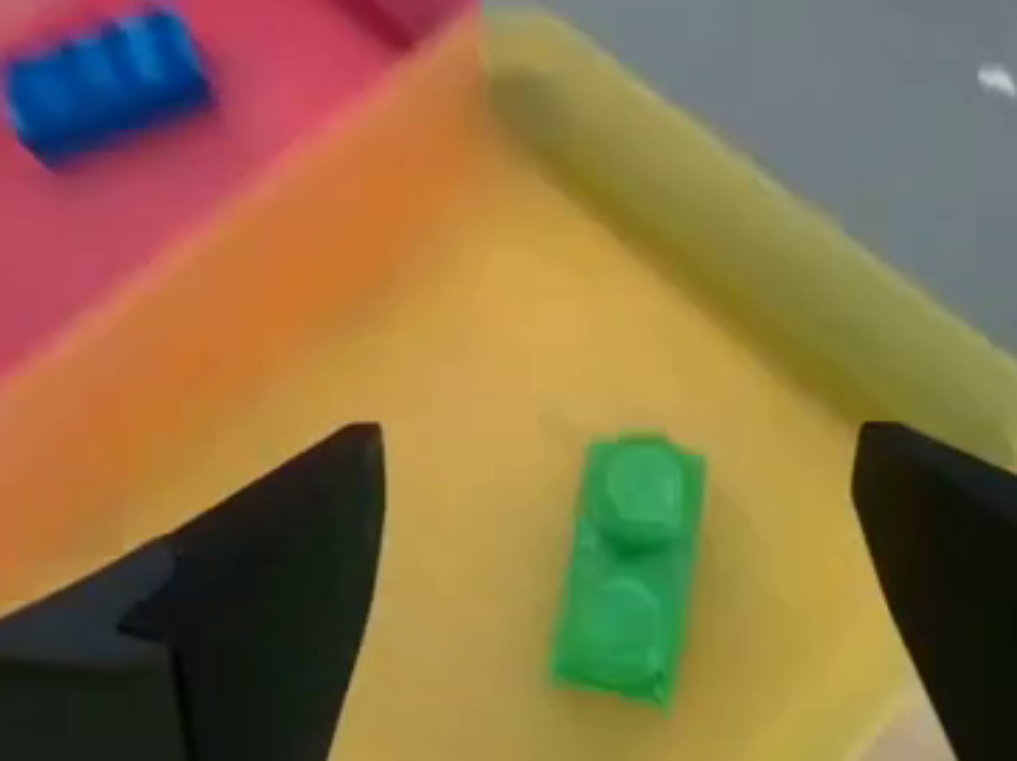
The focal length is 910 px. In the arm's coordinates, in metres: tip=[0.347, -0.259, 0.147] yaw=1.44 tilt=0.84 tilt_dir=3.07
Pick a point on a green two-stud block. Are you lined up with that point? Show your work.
Green two-stud block: pixel (619, 638)
Spot straight below the gripper: (612, 604)
Gap right in the image ≈ 0.002 m
Gap up in the image ≈ -0.007 m
Image right, in the arm's axes = (cos(yaw), sin(yaw)) = (cos(1.44), sin(1.44)) = (0.130, 0.991)
Image up, in the arm's axes = (-sin(yaw), cos(yaw)) = (-0.991, 0.130)
Move = gap right · image right + gap up · image up = 0.002 · (0.130, 0.991) + (-0.007) · (-0.991, 0.130) = (0.007, 0.001) m
Goal = tip + move = (0.347, -0.259) + (0.007, 0.001) = (0.354, -0.258) m
Distance to move = √(0.007² + 0.001²) = 0.007 m
Lined up (within 0.02 m)? 0.007 < 0.02, so yes
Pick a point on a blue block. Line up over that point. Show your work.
Blue block: pixel (119, 82)
Spot straight below the gripper: (612, 604)
Gap right in the image ≈ -0.155 m
Gap up in the image ≈ 0.168 m
Image right, in the arm's axes = (cos(yaw), sin(yaw)) = (cos(1.44), sin(1.44)) = (0.130, 0.991)
Image up, in the arm's axes = (-sin(yaw), cos(yaw)) = (-0.991, 0.130)
Move = gap right · image right + gap up · image up = -0.155 · (0.130, 0.991) + 0.168 · (-0.991, 0.130) = (-0.187, -0.132) m
Goal = tip + move = (0.347, -0.259) + (-0.187, -0.132) = (0.160, -0.391) m
Distance to move = √((-0.187)² + (-0.132)²) = 0.229 m
Lined up before moving (within 0.02 m)? 0.229 ≥ 0.02, so no
